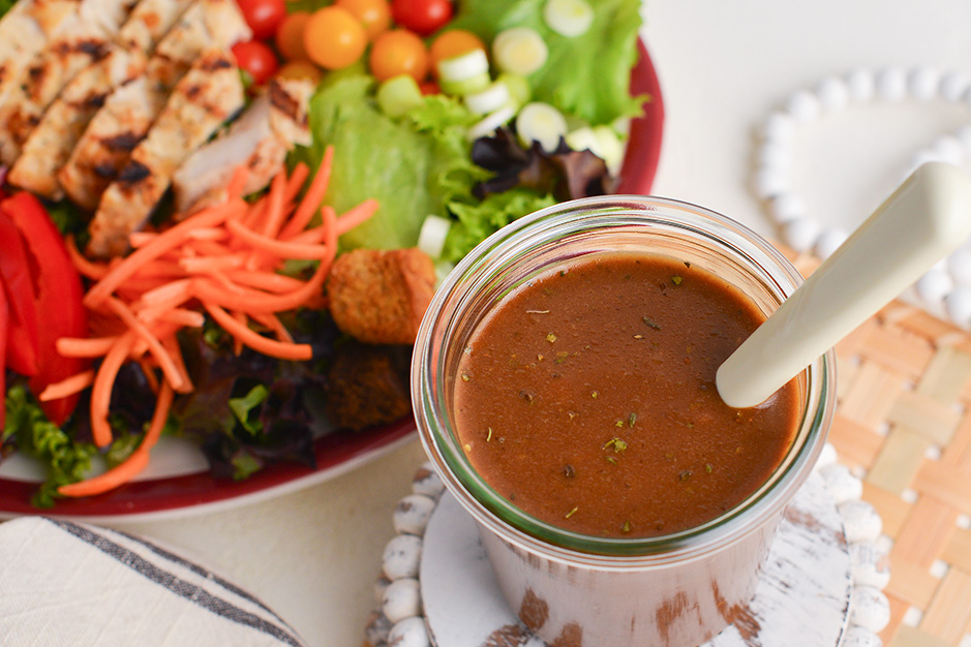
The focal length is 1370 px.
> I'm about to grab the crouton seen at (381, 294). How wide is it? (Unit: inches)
0.9 in
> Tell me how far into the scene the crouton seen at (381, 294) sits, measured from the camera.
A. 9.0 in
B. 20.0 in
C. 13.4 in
C
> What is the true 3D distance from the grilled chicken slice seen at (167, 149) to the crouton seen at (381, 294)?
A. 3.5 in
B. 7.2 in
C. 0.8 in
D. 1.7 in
A
